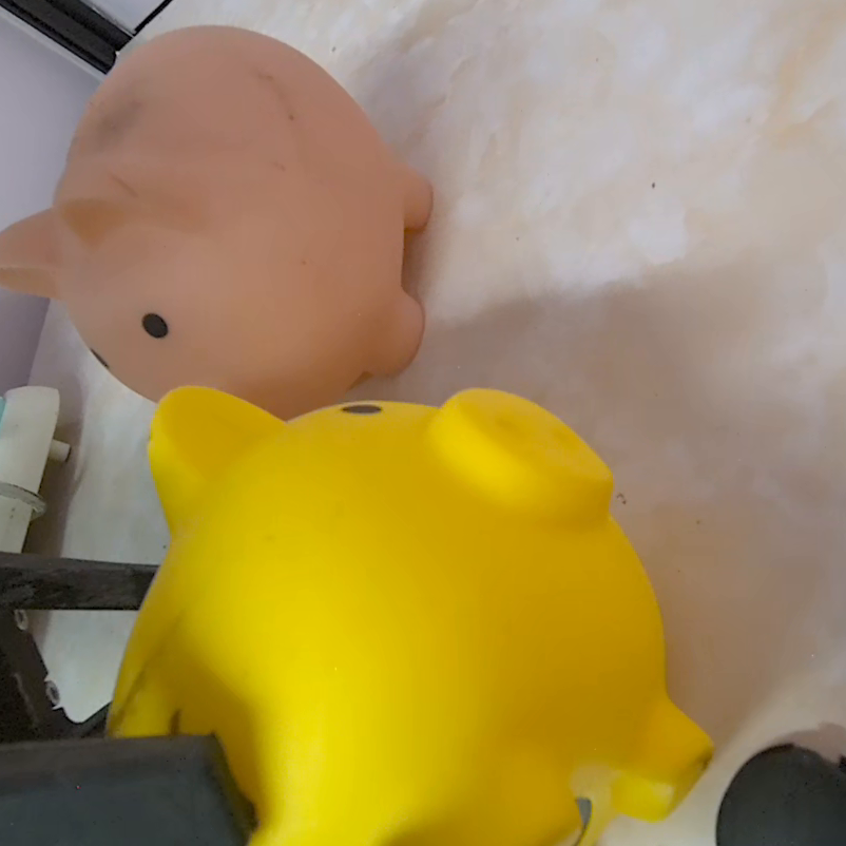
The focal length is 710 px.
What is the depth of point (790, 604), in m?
0.154
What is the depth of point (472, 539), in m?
0.109
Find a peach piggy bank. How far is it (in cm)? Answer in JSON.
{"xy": [218, 237], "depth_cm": 19.4}
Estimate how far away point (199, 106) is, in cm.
20.3
